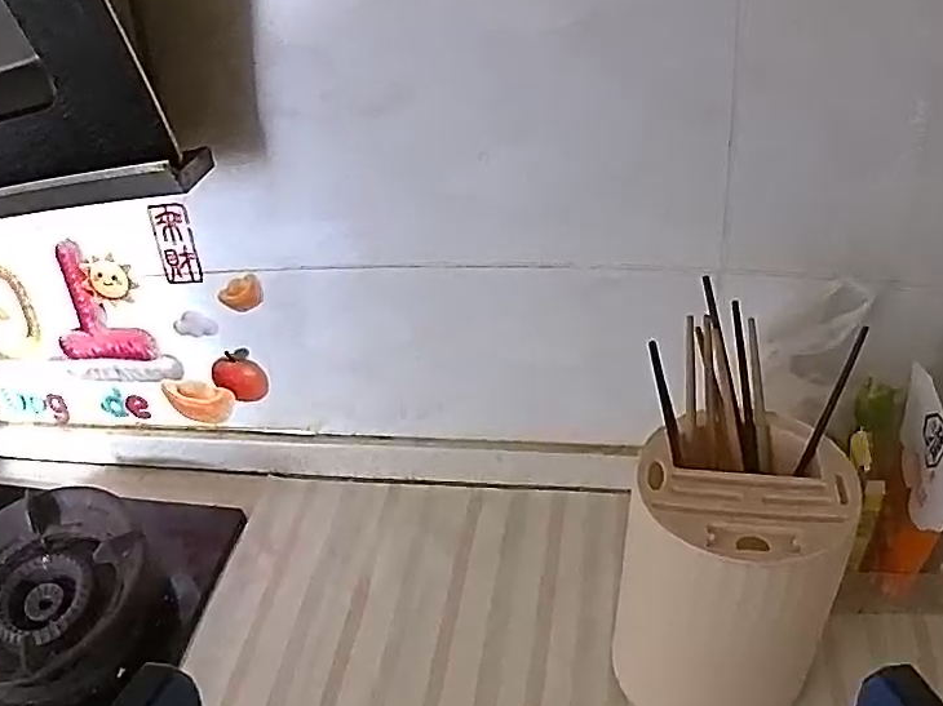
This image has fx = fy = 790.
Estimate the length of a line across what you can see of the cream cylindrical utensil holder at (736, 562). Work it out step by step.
True span ~ 13.6 cm
Opposite edges: (622, 572), (834, 598)
Span in pixels = sqrt((834 - 622)**2 + (598 - 572)**2) = 214 px
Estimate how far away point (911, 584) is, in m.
0.596
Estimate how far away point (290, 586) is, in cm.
67.3
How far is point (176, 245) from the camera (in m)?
0.641
